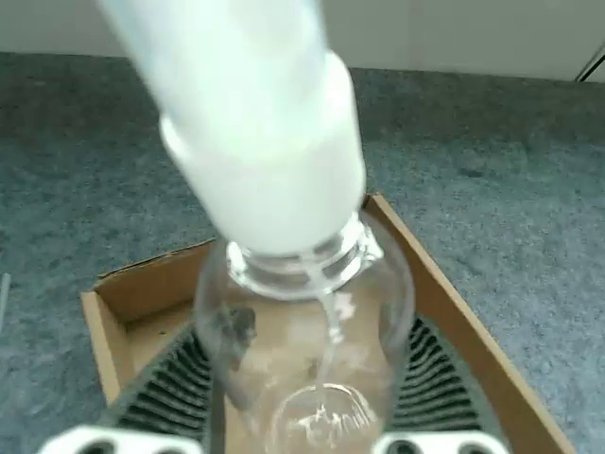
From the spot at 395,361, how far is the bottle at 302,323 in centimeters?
~3 cm.
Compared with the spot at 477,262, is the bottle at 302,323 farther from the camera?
No.
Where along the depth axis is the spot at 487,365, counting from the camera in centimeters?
~19 cm.
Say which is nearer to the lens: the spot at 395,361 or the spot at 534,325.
The spot at 395,361.
